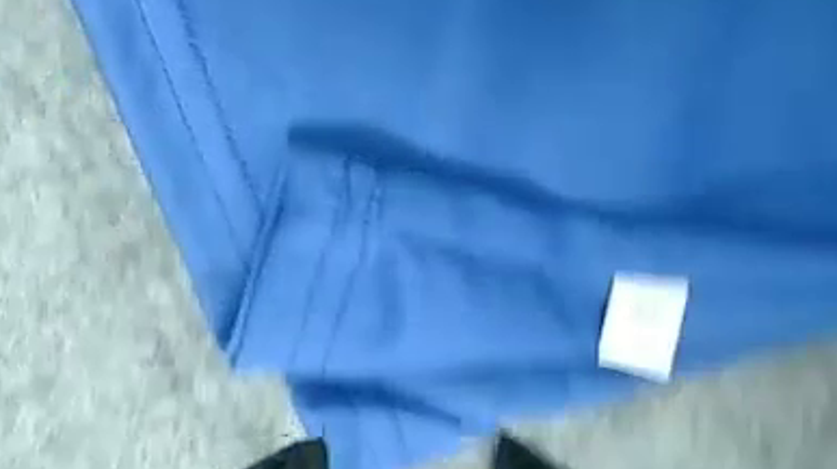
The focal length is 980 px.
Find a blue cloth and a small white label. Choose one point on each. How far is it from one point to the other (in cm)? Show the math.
Blue cloth: at (461, 50), depth ≈ 17.2 cm
Small white label: at (643, 318), depth ≈ 19.5 cm
Difference across the image ≈ 6.1 cm
Depth difference = 19.5 - 17.2 = 2.3 cm
Total distance = √(difference across the image² + depth difference²) = √(6.1² + 2.3²) = 6.5 cm
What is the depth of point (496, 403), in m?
0.205
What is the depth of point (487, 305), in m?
0.193
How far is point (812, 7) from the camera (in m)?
0.174
